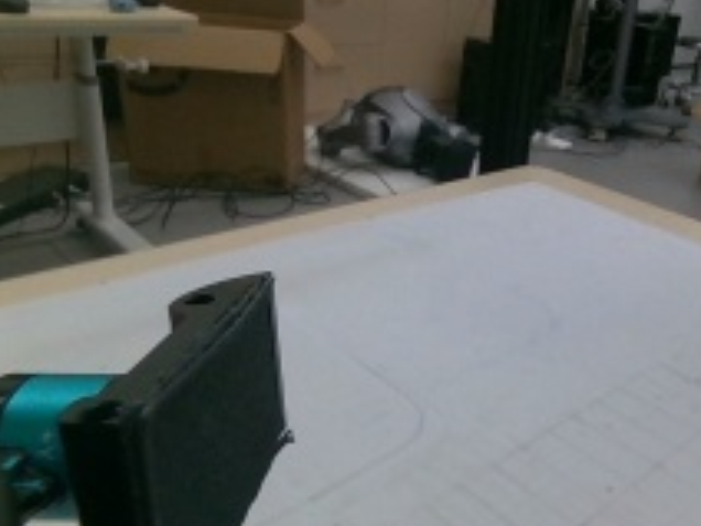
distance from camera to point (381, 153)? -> It's roughly 2.68 meters from the lens.
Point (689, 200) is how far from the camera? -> I'd estimate 2.61 meters.
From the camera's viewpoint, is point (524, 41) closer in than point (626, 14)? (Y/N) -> Y
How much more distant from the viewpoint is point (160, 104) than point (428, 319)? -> About 1.97 meters further away.
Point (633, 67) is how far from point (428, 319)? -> roughly 3.90 meters
